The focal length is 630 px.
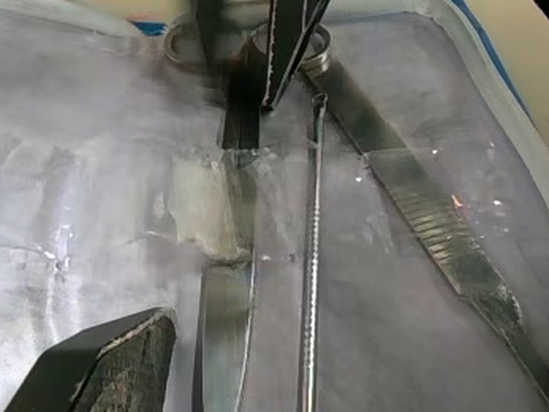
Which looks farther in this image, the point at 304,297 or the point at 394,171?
the point at 394,171

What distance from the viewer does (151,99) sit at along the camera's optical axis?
0.495ft

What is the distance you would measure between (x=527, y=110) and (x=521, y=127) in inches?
0.50

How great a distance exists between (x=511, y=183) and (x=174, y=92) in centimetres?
7.9

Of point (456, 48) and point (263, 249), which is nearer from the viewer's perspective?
point (263, 249)

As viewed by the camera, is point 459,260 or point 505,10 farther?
point 505,10

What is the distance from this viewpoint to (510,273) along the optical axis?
0.111 m

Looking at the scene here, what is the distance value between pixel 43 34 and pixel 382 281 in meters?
0.112

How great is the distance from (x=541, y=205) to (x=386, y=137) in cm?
3.7

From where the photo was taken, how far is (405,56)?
16.3 centimetres

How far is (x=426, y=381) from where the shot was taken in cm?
9.8

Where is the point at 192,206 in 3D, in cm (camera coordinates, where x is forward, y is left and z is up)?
(12.4, 1.6, 0.0)

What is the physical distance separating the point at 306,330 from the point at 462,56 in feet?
0.306

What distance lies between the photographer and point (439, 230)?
12.0 centimetres

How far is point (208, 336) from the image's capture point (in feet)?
0.340

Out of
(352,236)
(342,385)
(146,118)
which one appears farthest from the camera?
(146,118)

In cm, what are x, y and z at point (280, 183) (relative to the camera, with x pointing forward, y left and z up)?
(13.0, -0.2, 0.5)

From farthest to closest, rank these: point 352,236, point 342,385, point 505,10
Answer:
point 505,10
point 352,236
point 342,385

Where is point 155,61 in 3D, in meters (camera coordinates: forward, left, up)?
(0.163, 0.029, 0.036)

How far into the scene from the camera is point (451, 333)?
0.104 m

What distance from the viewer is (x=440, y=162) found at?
13.3cm

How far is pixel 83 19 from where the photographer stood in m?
0.175

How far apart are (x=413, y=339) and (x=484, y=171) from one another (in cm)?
4.5
